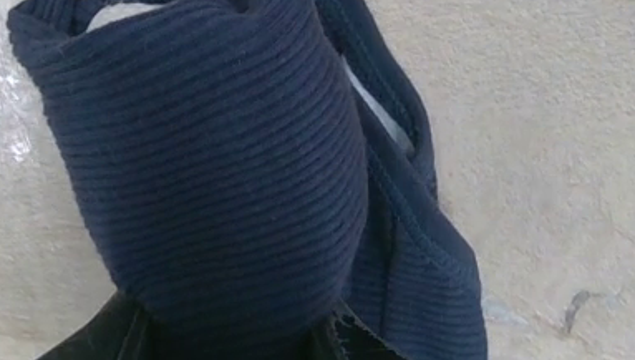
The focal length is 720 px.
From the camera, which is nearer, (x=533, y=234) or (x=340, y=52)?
(x=340, y=52)

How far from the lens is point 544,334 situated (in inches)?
6.90

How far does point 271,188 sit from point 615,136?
3.54 inches

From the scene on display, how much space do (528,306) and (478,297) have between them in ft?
0.056

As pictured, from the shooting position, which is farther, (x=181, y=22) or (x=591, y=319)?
(x=591, y=319)

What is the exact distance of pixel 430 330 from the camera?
160 millimetres

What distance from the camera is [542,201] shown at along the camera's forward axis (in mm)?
162

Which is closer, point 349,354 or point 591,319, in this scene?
point 349,354

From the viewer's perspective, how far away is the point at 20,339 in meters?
0.158

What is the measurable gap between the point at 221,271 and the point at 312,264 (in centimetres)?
1.4

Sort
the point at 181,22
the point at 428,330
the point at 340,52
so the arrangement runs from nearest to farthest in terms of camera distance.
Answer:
the point at 181,22
the point at 340,52
the point at 428,330

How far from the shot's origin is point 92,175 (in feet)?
0.333

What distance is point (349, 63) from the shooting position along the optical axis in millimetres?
139

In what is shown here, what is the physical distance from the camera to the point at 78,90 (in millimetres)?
95

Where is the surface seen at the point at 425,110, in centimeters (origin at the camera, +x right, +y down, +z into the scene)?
(2.2, -1.5, 15.0)

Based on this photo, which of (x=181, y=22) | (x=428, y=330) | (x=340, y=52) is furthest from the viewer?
(x=428, y=330)

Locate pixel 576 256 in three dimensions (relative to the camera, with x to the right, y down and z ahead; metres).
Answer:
(0.057, 0.016, 0.168)

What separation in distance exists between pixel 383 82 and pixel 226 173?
0.054 m

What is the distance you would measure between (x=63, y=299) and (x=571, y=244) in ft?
0.368

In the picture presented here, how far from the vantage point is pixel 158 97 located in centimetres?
9.3

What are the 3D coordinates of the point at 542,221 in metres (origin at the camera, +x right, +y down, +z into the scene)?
(0.048, 0.009, 0.164)

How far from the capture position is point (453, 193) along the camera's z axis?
0.519 ft

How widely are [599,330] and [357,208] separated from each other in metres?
0.090
